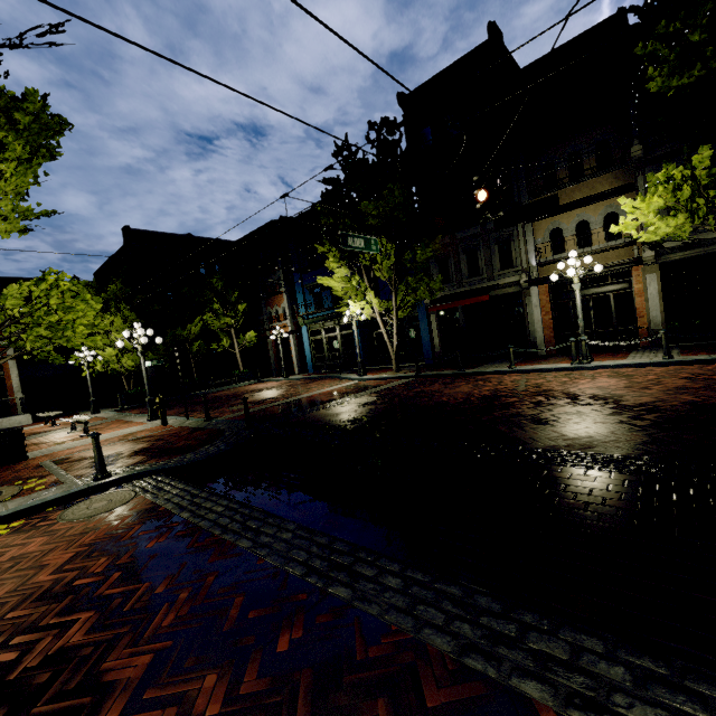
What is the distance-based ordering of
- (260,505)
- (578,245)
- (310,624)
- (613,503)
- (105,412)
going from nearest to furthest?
(310,624)
(613,503)
(260,505)
(578,245)
(105,412)

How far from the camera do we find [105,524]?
4848 millimetres

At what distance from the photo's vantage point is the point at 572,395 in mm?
8195

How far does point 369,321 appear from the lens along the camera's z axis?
73.7 feet

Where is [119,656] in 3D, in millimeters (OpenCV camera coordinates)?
(-1684, 2102, 2523)

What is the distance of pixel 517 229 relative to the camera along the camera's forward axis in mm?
16281

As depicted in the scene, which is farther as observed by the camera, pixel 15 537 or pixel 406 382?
pixel 406 382

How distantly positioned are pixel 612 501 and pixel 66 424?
2076 cm

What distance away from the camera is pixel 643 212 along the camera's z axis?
376 inches

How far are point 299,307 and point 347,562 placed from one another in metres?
24.3

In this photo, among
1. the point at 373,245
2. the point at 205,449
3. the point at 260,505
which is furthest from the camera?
the point at 373,245

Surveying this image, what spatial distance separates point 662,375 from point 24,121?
14.2 metres

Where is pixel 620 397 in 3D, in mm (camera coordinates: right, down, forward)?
(5419, 820, 7395)

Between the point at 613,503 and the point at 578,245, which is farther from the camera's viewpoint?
the point at 578,245

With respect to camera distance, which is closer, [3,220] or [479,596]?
[479,596]

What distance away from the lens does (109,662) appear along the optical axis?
247 centimetres

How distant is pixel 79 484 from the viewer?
6379 millimetres

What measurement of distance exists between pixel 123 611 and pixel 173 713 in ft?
4.35

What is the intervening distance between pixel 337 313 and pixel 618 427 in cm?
1937

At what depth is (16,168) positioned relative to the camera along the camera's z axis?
635cm

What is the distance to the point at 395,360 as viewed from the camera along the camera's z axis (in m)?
17.6

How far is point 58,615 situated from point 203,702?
76.4 inches

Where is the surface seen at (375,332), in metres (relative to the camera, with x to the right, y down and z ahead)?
(1.14, -1.65, 23.53)
